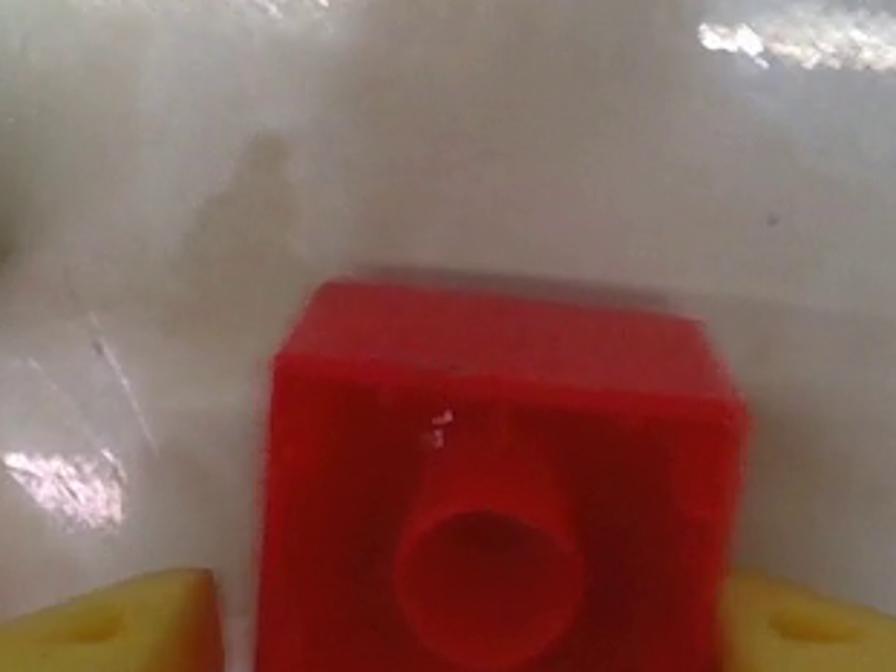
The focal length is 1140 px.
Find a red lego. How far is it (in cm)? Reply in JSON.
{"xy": [505, 474], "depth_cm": 7.6}
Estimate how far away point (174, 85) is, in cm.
9.5
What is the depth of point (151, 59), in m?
0.094
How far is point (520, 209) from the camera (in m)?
0.095
